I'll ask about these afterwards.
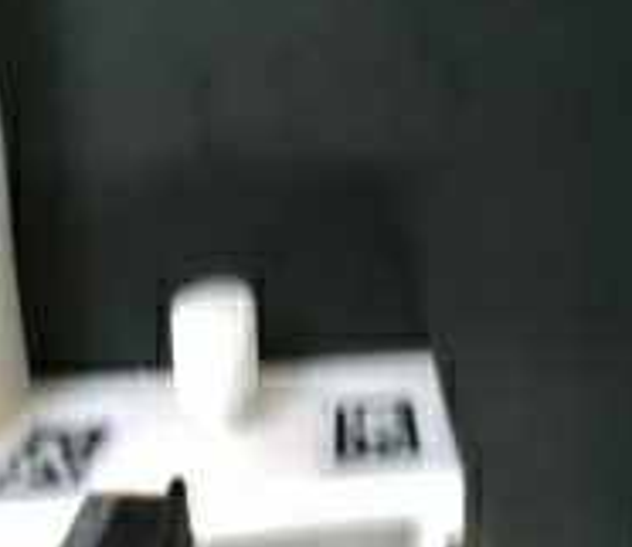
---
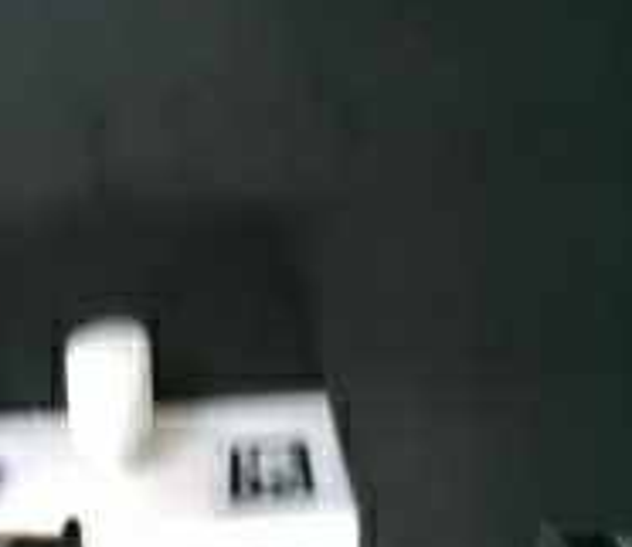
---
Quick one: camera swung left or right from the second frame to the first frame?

left

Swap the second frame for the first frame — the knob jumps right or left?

right

